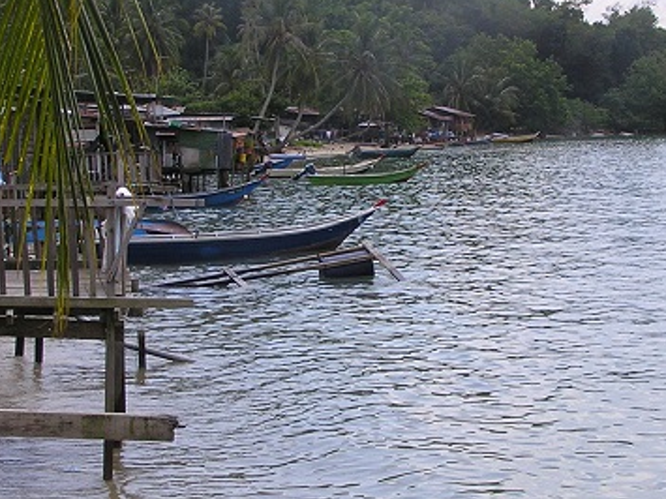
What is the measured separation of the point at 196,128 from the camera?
168ft

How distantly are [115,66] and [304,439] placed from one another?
9790mm

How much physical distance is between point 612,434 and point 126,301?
566 cm

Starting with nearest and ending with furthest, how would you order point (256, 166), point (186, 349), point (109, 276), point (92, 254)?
1. point (92, 254)
2. point (109, 276)
3. point (186, 349)
4. point (256, 166)

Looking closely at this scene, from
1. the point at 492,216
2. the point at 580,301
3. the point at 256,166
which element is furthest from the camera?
the point at 256,166

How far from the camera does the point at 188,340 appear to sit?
1758 centimetres

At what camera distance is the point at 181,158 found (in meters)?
51.8

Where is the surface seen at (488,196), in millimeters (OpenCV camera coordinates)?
(6602, -2265, 49714)

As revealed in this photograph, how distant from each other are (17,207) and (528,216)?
31.9m

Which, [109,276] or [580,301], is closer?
[109,276]

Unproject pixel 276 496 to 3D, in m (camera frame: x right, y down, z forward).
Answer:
(-0.48, 2.12, 10.16)

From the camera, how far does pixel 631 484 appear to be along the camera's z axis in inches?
417

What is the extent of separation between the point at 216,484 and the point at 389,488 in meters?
1.53

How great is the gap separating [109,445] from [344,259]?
515 inches

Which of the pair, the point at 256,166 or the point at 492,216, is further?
the point at 256,166

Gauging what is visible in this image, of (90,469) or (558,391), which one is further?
(558,391)

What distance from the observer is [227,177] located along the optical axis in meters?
52.2

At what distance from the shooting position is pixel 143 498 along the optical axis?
9885 millimetres

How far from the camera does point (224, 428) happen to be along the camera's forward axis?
12479 millimetres

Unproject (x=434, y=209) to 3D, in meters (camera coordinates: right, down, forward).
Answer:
(3.77, -1.50, 43.73)

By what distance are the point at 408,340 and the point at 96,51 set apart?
15497 millimetres

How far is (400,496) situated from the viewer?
404 inches

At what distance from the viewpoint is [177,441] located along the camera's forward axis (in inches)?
469
